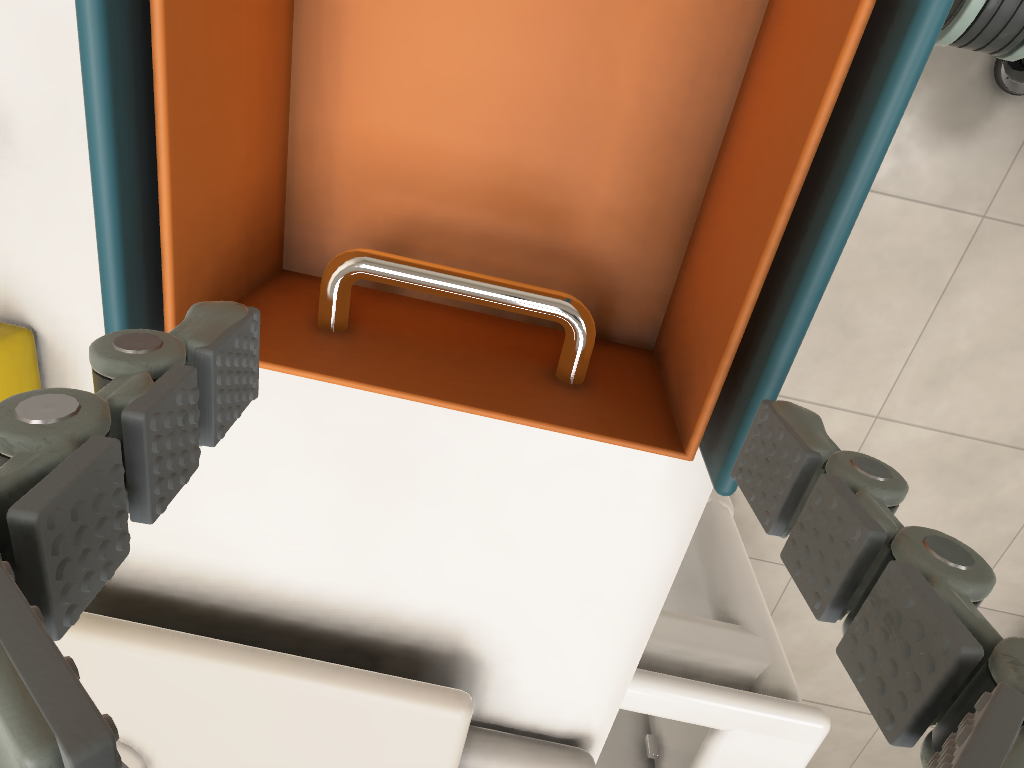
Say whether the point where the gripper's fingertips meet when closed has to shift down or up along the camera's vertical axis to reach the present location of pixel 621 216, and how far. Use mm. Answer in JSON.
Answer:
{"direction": "up", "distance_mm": 78}

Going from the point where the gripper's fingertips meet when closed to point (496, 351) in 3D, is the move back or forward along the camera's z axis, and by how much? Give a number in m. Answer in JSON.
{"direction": "forward", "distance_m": 0.122}

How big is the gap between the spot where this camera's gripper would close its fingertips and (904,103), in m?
0.13

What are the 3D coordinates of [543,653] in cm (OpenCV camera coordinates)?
(2.1, 18.0, 42.5)

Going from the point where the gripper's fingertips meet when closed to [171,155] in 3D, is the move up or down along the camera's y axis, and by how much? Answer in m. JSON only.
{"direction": "up", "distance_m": 0.073}

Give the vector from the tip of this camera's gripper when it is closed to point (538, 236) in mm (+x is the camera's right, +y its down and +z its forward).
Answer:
(12, -70, 141)

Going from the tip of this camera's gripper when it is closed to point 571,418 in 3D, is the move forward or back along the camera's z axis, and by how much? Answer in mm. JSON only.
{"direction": "forward", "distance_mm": 82}

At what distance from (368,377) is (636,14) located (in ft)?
0.58

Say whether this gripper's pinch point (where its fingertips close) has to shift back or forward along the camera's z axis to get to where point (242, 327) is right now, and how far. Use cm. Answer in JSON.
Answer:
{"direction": "back", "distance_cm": 1.9}

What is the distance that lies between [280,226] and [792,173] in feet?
0.71

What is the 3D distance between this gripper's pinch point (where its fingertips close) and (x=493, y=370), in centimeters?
10.5

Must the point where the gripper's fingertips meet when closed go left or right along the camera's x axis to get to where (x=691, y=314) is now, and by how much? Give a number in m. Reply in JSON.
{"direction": "right", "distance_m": 0.073}

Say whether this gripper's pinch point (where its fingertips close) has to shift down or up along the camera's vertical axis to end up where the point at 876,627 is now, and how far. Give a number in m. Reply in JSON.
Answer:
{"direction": "down", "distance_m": 0.037}

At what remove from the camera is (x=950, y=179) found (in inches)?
41.71

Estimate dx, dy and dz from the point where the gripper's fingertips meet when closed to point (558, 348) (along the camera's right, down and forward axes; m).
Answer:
(0.021, -0.019, 0.139)

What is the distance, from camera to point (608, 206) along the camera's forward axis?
0.927 feet

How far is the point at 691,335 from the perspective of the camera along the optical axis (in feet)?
0.82

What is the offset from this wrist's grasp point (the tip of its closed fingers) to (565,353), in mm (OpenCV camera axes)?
(22, -15, 105)

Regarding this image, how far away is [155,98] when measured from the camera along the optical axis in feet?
0.61

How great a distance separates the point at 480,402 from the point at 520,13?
0.16 metres
